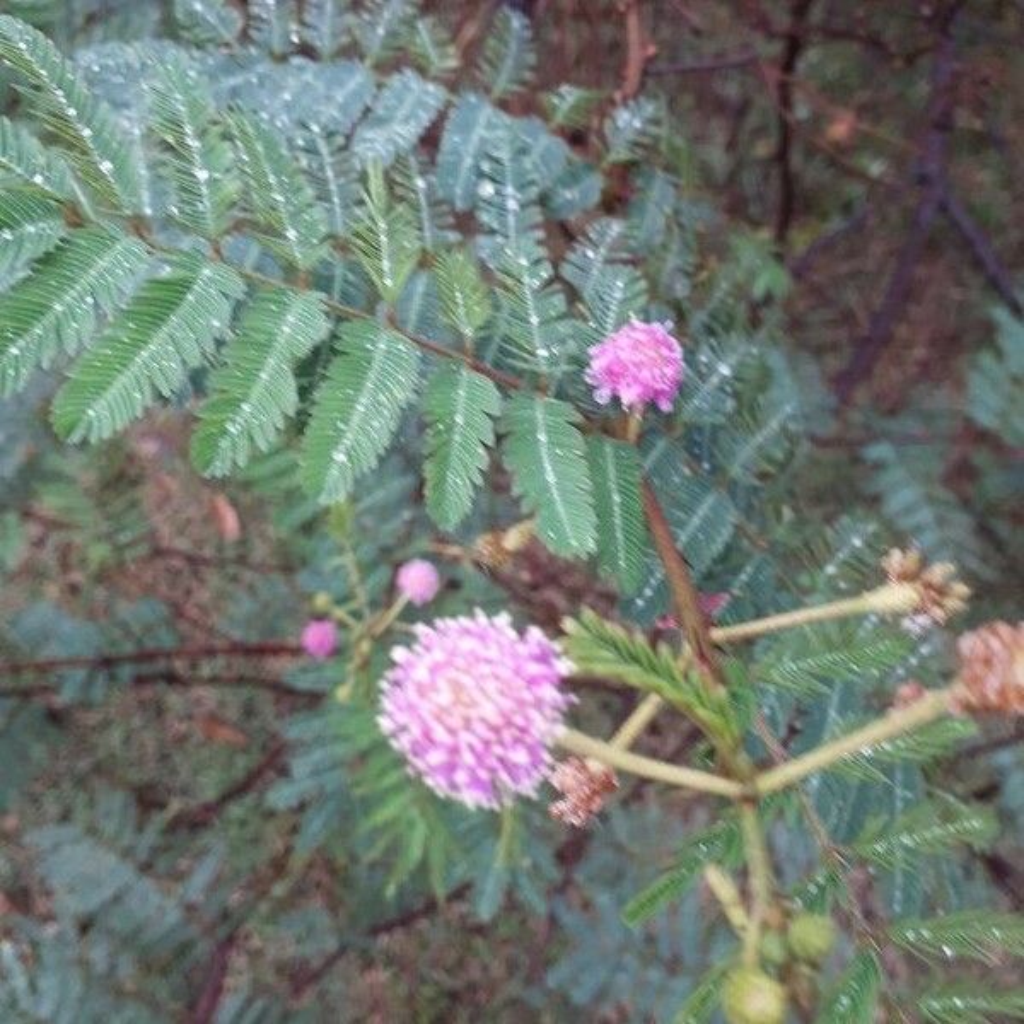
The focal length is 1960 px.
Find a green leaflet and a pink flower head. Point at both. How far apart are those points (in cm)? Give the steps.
Green leaflet: pixel (147, 349), depth ≈ 18.8 cm
Pink flower head: pixel (477, 707), depth ≈ 18.1 cm
Difference across the image ≈ 4.6 cm
Depth difference = 18.8 - 18.1 = 0.7 cm
Straight-line distance = sqrt(difference across the image^2 + depth difference^2) = sqrt(4.6^2 + 0.7^2) = 4.7 cm
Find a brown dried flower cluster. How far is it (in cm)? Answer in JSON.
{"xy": [927, 584], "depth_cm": 18.9}
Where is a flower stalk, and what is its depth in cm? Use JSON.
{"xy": [857, 741], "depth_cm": 17.7}
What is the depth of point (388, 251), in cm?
20.0
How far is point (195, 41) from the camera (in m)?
0.257
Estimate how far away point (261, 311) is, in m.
0.195
